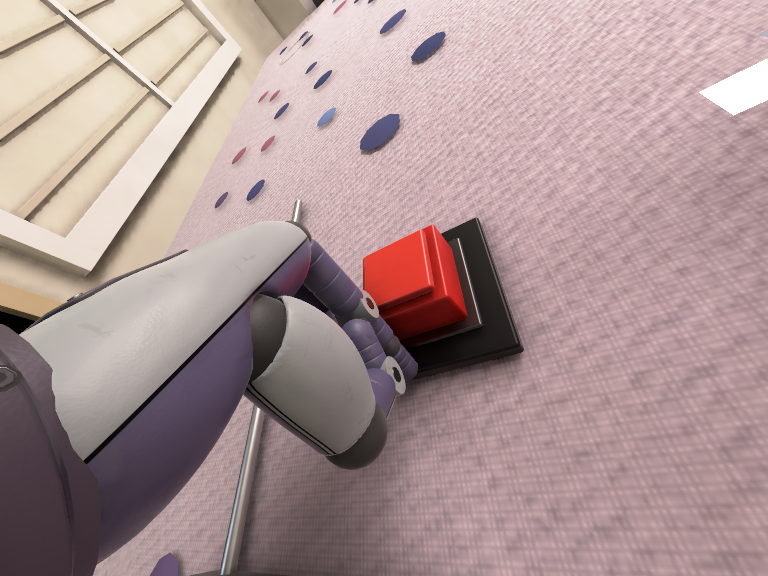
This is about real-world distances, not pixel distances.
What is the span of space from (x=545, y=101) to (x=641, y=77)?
60 millimetres

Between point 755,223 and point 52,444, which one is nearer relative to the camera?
point 52,444

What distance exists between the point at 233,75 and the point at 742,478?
2.289m

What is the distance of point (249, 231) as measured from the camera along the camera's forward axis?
0.332ft

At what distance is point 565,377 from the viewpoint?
0.144 metres

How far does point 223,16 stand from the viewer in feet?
6.045

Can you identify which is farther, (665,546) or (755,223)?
(755,223)

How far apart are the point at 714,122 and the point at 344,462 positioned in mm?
250

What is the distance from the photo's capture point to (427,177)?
28.1 centimetres

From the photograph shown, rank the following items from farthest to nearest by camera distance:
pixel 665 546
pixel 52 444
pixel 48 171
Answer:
pixel 48 171 → pixel 665 546 → pixel 52 444

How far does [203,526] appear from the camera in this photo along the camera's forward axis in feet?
0.757

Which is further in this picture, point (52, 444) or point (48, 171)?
point (48, 171)

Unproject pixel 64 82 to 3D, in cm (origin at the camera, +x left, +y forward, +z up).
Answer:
(100.6, 93.8, 64.7)

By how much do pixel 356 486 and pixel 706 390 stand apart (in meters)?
0.173

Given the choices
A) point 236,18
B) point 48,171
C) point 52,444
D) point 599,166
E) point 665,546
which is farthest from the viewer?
point 236,18

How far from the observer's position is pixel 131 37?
1.206m

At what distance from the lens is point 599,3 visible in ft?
0.857

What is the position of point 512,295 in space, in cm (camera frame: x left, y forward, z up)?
(-7.7, 17.9, -0.5)

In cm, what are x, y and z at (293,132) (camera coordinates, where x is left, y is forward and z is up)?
(18.4, 60.4, 31.5)

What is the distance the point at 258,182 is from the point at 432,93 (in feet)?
1.178

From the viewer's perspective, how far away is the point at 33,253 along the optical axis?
2.405 ft

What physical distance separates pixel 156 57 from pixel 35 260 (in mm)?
1087

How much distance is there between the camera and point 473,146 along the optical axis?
265 millimetres
